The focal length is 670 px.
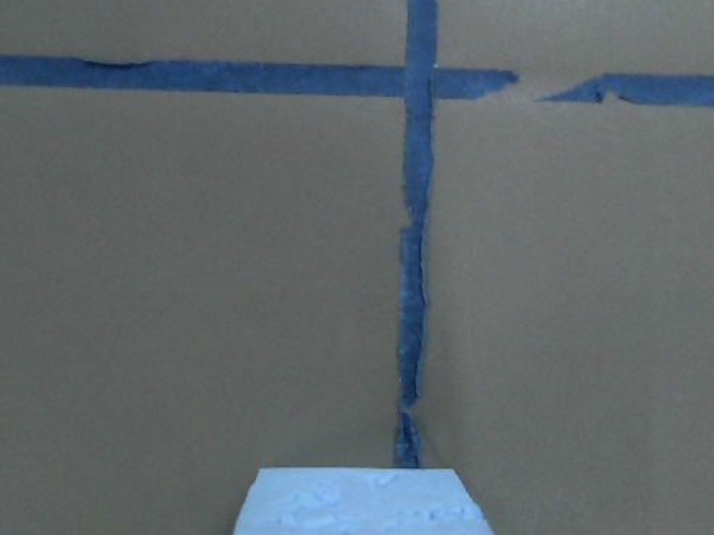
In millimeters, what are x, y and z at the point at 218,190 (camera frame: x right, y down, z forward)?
(-42, -24, 203)

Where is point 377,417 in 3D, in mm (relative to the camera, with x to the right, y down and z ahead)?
(6, 46, 205)

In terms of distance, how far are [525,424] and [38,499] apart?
150mm

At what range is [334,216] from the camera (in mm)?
205

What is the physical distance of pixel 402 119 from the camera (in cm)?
20.7

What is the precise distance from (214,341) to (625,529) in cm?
13.9

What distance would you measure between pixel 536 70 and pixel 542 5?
20 mm

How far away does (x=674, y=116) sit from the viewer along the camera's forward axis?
8.37 inches

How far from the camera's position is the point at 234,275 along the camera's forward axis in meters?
0.20

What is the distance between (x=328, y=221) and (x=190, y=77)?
0.201 feet

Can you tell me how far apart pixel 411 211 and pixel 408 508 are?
0.09 metres

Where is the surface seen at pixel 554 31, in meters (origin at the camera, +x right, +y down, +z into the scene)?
(0.061, -0.073, 0.210)

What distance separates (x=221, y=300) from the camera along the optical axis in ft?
0.67

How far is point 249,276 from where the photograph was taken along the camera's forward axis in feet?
0.67

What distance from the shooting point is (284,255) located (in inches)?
8.04

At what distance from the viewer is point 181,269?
0.20m

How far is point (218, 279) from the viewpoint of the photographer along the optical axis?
20.3 centimetres

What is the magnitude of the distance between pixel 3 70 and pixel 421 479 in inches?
6.84
